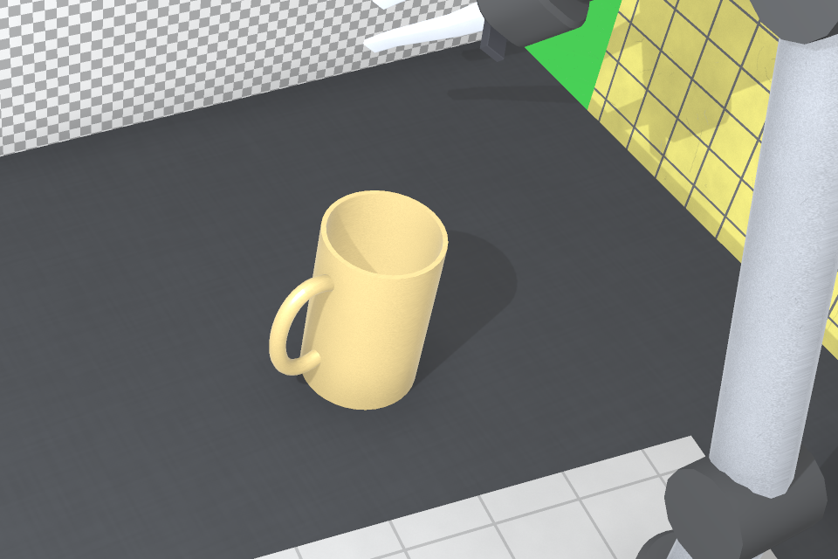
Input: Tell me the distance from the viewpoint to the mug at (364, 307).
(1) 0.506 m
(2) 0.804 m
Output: (2)
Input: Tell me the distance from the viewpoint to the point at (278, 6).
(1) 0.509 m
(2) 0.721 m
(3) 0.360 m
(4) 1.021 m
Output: (4)
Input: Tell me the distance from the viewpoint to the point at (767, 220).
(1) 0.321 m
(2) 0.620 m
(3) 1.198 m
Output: (2)
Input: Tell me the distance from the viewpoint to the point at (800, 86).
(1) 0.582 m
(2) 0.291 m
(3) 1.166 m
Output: (1)
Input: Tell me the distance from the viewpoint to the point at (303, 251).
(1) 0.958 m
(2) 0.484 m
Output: (1)
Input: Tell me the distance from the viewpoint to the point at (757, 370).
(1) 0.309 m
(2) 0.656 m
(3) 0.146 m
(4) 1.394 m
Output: (2)
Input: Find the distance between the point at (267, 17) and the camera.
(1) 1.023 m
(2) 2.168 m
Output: (1)
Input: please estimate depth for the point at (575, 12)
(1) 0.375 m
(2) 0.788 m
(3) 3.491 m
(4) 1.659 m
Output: (2)
